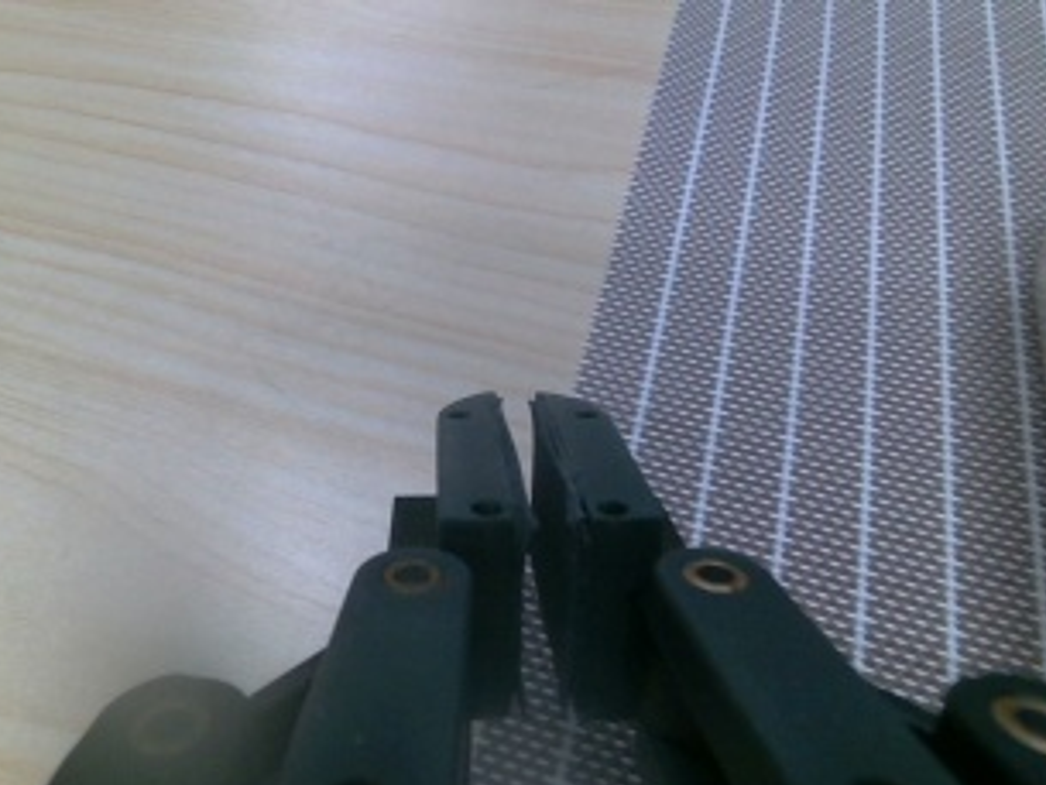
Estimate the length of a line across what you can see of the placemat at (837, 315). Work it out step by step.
True size ≈ 7.8 cm
Endpoints: (607, 276), (1036, 349)
Size in the image = sqrt((1036 - 607)^2 + (349 - 276)^2) = 435 px
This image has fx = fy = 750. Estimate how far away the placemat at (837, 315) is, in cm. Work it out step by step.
Depth = focal length * true size / size in the image = 750 * 7.8 / 435 = 13.4 cm
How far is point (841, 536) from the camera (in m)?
0.118
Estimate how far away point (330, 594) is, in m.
0.119
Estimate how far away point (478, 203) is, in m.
0.162
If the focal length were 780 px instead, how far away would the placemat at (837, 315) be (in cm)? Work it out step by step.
Depth = focal length * true size / size in the image = 780 * 7.8 / 435 = 14.0 cm
